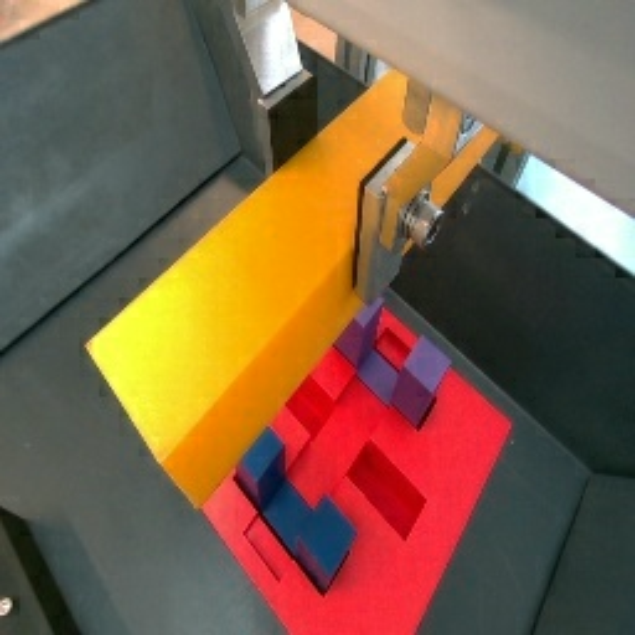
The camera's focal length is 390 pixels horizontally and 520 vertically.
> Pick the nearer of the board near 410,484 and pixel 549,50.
Pixel 549,50
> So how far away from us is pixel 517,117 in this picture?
Roughly 6.4 cm
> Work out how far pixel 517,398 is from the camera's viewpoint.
Roughly 42.4 cm
